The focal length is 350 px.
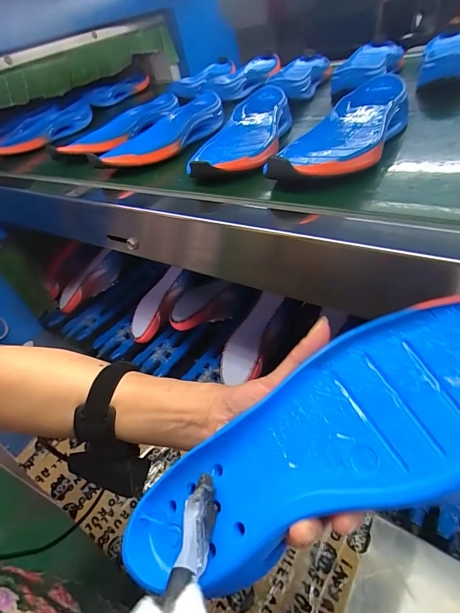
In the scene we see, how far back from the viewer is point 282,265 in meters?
0.343

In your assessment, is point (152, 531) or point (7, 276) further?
point (7, 276)

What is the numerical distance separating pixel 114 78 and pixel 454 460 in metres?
1.089

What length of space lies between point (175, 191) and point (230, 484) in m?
0.336

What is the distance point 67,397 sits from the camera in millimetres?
298

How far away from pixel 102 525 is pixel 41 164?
1.974 feet

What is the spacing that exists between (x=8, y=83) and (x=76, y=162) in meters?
0.380

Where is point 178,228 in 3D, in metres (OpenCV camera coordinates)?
(-0.058, -0.088, 0.398)

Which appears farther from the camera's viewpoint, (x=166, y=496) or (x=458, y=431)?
(x=166, y=496)

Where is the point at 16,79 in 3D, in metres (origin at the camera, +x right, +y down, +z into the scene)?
(-0.468, -0.499, 0.777)

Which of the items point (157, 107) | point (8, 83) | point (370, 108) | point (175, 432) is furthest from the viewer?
point (8, 83)

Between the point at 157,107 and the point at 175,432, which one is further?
the point at 157,107

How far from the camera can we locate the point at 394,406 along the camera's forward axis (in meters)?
0.207

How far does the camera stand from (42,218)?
58.1 cm

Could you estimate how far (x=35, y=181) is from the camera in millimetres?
585

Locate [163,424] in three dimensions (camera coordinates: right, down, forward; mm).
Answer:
(-55, 98, 291)

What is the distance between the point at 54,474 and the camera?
60.1cm

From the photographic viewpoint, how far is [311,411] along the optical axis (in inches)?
9.05

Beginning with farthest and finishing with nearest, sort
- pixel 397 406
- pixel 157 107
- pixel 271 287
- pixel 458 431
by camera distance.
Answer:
1. pixel 157 107
2. pixel 271 287
3. pixel 397 406
4. pixel 458 431

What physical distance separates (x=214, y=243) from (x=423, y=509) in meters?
0.459

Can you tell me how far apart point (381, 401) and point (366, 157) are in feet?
0.851

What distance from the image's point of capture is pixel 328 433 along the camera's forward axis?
0.220 meters

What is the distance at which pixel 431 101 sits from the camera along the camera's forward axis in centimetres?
51.7
